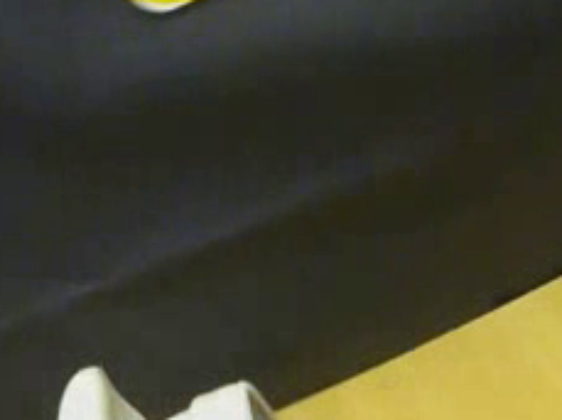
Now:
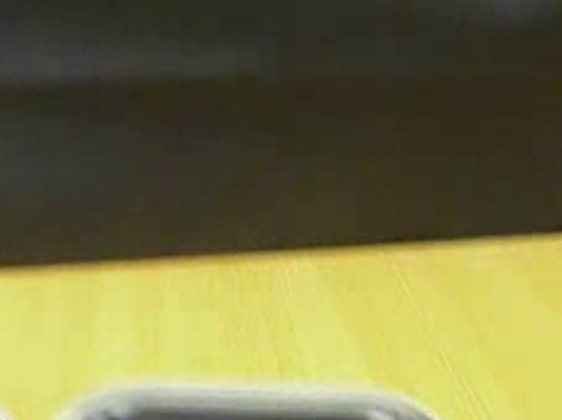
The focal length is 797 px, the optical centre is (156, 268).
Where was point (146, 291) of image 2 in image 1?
[409, 398]
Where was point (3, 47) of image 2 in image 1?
[169, 212]
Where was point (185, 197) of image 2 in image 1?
[409, 293]
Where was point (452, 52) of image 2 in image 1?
out of view
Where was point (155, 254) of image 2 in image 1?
[399, 355]
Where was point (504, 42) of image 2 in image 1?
out of view
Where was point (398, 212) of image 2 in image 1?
out of view
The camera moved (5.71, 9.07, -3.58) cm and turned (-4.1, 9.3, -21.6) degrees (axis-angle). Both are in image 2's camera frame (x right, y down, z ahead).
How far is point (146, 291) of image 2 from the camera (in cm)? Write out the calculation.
Same point in image 1: (409, 398)
Lens distortion: too large to triangulate
Depth by eye ≈ 61.6 cm
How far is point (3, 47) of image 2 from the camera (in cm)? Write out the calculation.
Same point in image 1: (169, 212)
Lens distortion: too large to triangulate
Depth by eye ≈ 53.6 cm
